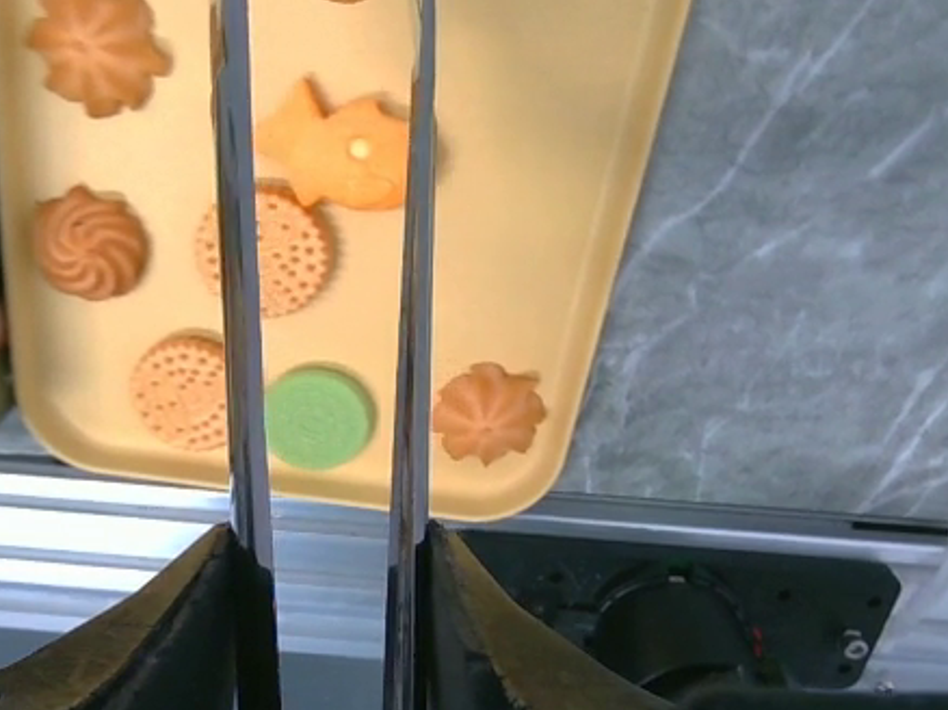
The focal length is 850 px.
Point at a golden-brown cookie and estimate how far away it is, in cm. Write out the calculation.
Position in the image: (94, 33)
Opposite edges: (48, 65), (152, 25)
Span in the image = sqrt((152 - 48)**2 + (65 - 25)**2) = 111 px
Real span ~ 3.7 cm
Distance from the camera = focal length * real span / span in the image = 850 * 3.7 / 111 = 28.3 cm
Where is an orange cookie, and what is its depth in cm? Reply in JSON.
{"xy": [180, 375], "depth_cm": 33.1}
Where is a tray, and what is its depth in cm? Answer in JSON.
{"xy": [546, 137], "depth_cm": 29.0}
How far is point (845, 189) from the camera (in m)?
0.297
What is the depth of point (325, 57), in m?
0.282
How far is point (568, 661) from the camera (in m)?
0.088
